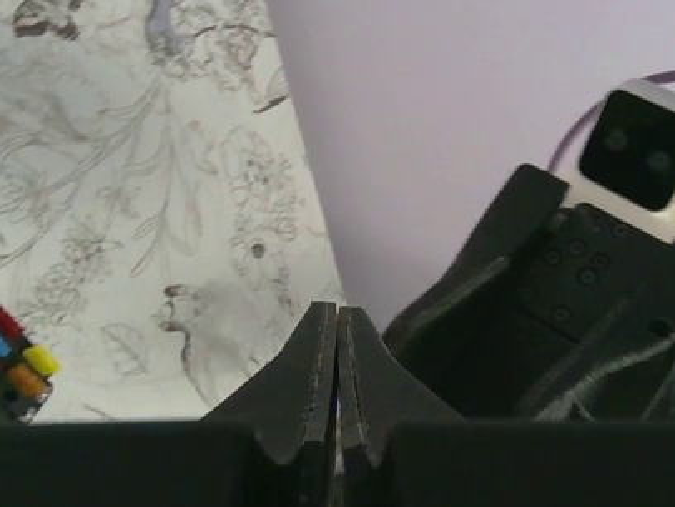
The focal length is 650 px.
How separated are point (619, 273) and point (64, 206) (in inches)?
13.59

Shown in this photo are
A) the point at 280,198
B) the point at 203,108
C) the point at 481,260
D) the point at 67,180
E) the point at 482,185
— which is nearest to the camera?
the point at 481,260

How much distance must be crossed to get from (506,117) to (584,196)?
0.496 metres

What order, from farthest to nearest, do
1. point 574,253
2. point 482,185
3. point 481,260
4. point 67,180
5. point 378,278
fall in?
point 378,278, point 482,185, point 67,180, point 574,253, point 481,260

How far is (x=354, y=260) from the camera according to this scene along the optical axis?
2.663 feet

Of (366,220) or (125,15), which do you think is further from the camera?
(366,220)

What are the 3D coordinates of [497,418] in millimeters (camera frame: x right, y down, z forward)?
(57, 58, 230)

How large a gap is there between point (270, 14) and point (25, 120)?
458mm

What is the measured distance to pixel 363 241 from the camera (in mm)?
807

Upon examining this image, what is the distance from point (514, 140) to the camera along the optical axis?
73.9cm

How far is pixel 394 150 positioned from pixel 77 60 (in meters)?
0.407

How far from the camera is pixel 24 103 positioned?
0.417 m

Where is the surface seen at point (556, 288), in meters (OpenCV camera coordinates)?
(0.081, 0.013, 0.240)

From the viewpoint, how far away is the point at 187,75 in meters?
0.593

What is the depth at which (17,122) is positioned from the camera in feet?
1.344

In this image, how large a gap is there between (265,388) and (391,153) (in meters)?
0.710

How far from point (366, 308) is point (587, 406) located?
1.982ft

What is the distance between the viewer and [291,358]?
0.349 ft

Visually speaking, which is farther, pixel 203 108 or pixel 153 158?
pixel 203 108

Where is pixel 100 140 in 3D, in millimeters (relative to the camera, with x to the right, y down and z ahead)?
(-173, -83, 474)

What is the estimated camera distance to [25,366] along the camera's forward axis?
0.344 metres

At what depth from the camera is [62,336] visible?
40.5cm
